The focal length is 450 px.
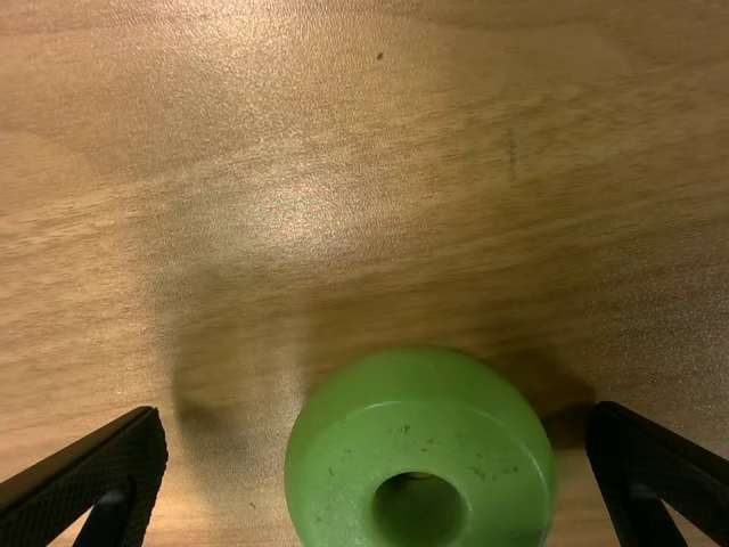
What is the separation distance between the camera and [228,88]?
0.081m

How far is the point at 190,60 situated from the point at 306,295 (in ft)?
0.160

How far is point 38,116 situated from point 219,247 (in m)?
0.042

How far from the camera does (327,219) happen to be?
87 millimetres

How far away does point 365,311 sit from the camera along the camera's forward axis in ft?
0.300

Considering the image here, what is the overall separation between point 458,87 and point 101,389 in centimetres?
10.0

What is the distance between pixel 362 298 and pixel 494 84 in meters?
0.047

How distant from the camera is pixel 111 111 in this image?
8.4 centimetres

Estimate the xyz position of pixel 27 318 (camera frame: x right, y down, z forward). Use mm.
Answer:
(-75, 10, 97)

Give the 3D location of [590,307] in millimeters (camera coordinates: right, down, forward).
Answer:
(44, 7, 88)

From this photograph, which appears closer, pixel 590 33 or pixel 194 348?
pixel 590 33

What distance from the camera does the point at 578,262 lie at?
8.6 centimetres

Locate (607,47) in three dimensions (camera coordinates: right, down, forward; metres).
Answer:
(0.041, -0.038, 0.075)

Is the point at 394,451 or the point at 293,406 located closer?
the point at 394,451

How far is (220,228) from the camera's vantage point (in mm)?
89

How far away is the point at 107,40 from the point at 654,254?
11.0cm

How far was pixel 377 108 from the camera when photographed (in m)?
0.081

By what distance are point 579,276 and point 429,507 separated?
0.177 feet

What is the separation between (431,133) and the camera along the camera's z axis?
81 mm

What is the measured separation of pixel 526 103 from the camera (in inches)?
3.10
